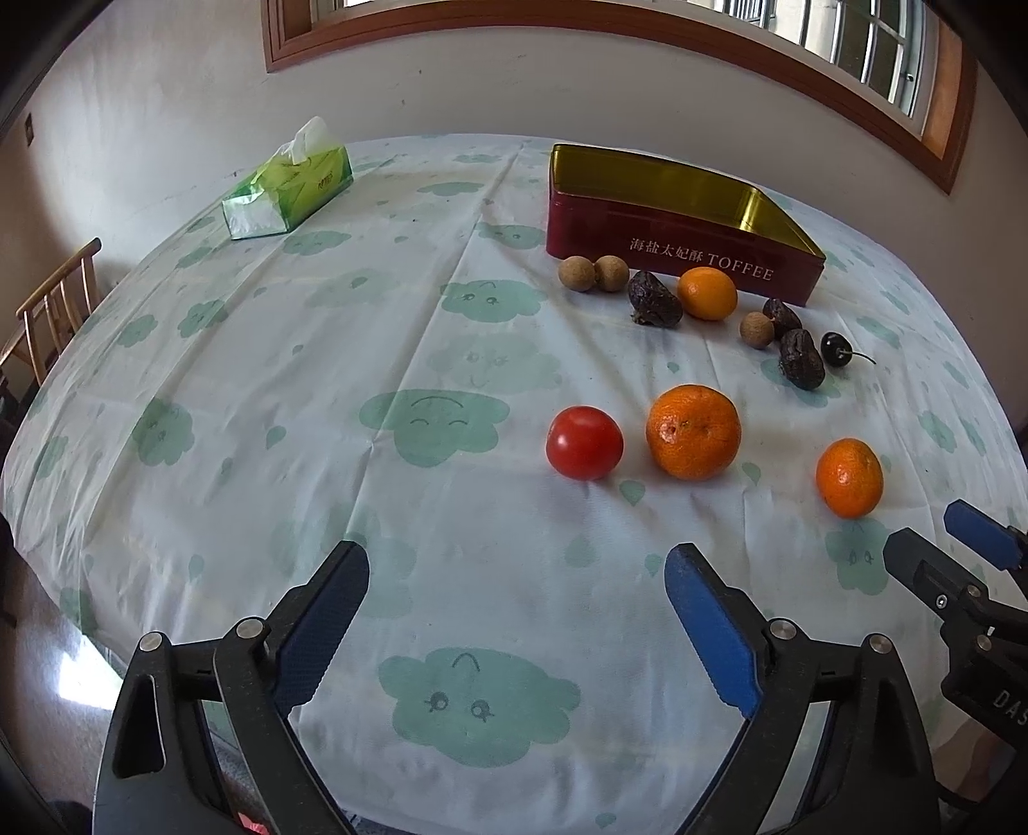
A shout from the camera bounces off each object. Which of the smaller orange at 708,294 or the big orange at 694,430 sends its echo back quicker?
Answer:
the big orange
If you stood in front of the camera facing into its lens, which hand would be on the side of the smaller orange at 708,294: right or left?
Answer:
left
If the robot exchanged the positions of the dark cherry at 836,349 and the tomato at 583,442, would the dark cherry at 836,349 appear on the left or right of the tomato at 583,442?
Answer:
left
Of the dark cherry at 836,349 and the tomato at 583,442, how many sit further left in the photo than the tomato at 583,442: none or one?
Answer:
none
